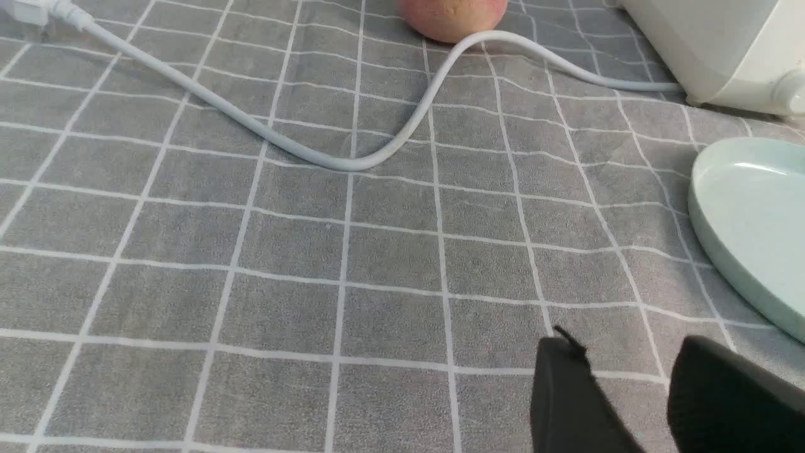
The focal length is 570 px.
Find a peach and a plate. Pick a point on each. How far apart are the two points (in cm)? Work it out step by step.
Peach: at (445, 19), depth ≈ 39.4 cm
Plate: at (747, 177), depth ≈ 36.5 cm
Gap across the image ≈ 22.1 cm
Depth gap = 39.4 − 36.5 = 2.9 cm
Total distance = √(gap across the image² + depth gap²) = √(22.1² + 2.9²) = 22.3 cm
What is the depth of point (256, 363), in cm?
21.3
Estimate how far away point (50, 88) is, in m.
0.298
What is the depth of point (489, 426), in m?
0.214
